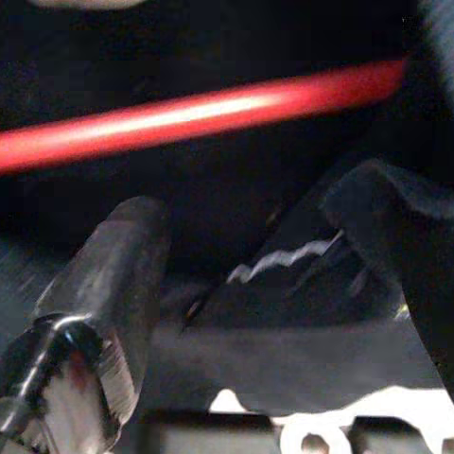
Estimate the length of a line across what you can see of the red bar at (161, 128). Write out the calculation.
Real size: about 1.1 cm
Edge pixels: (156, 103), (164, 143)
Size in pixels = sqrt((164 - 156)^2 + (143 - 103)^2) = 41 px
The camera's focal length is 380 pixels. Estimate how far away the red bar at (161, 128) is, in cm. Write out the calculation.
Depth = focal length * real size / size in pixels = 380 * 1.1 / 41 = 10.2 cm
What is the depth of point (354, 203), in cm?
10.1
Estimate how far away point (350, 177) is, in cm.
10.1
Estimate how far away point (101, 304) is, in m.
0.057
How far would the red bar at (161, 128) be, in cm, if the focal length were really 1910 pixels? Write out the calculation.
Depth = focal length * real size / size in pixels = 1910 * 1.1 / 41 = 51.2 cm
